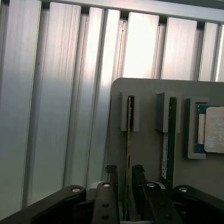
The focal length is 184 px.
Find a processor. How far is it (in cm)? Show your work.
Location: (223, 129)
Opposite edges: (222, 153), (223, 107)
Size in pixels = √((223 - 222)² + (153 - 107)²) = 46 px
Physical size ≈ 4.3 cm
Depth = focal length · physical size / size in pixels = 184 · 4.3 / 46 = 17.2 cm
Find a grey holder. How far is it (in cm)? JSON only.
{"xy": [148, 93], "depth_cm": 18.0}
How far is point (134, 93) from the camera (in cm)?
15.8
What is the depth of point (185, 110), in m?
0.18
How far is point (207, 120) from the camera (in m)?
0.17
